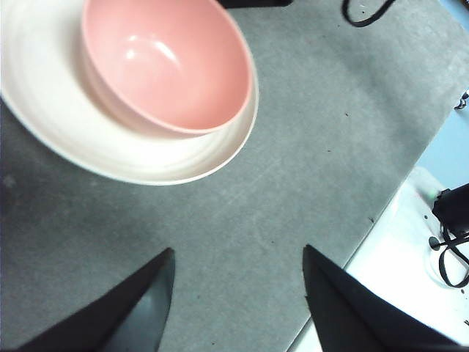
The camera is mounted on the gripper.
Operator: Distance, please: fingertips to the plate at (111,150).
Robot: 0.217 meters
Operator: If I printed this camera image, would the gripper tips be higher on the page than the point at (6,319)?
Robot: yes
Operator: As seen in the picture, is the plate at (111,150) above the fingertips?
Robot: yes
